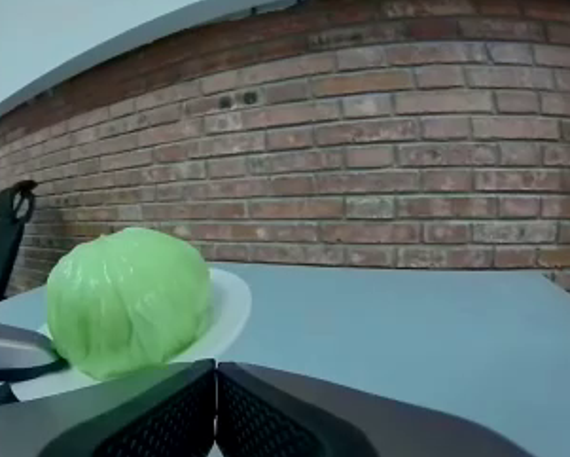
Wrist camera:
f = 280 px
How far is the spot at pixel (14, 23) from where the picture was taken?
Answer: 25.5 inches.
Report the depth difference of the spot at pixel (231, 321) with respect to the spot at pixel (116, 353).
Answer: 1.1 inches.
Which is the closer of the two, the spot at pixel (150, 8) or the spot at pixel (48, 387)?
Answer: The spot at pixel (48, 387).
Can you tell how far the spot at pixel (423, 279) is from the camera?
Answer: 24.3 inches.
